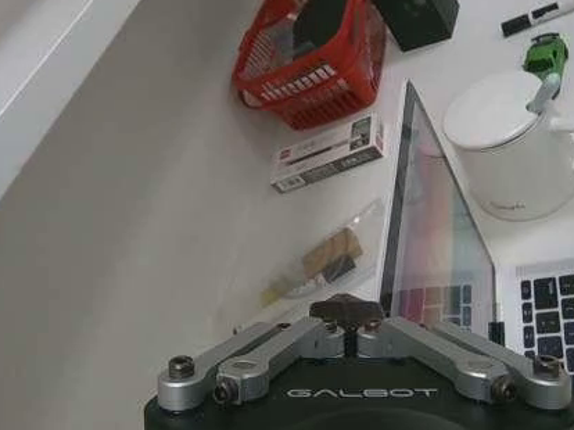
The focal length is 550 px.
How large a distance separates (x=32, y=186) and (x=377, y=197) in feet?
1.088

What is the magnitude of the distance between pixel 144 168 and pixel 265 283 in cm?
17.7

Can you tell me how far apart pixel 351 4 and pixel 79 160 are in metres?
0.358

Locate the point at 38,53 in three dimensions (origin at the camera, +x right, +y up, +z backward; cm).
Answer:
(-11.0, 7.2, -24.4)

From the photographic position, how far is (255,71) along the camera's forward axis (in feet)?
2.446

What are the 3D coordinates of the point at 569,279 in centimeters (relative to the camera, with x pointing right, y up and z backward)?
(20.8, -4.8, -39.4)

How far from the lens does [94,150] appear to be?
53.2cm

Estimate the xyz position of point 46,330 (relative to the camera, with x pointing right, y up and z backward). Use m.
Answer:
(-0.194, -0.093, -0.458)

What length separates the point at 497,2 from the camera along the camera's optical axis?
2.193ft

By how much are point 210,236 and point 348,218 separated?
0.529ft

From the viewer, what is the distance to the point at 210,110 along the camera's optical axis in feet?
2.241

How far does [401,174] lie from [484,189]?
21.0 centimetres

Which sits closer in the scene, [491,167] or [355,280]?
[491,167]

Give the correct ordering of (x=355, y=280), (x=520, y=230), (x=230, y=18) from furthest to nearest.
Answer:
(x=230, y=18)
(x=355, y=280)
(x=520, y=230)

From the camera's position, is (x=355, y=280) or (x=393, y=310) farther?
(x=355, y=280)

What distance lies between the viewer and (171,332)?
56.1 cm

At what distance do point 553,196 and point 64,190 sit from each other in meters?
0.419

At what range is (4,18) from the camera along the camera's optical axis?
0.463 meters

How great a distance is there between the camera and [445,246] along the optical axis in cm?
31.5

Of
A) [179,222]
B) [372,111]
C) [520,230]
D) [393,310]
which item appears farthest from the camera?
[372,111]

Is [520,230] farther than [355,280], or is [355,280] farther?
[355,280]

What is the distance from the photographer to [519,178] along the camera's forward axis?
1.373 feet

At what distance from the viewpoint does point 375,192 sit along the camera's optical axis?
589 mm
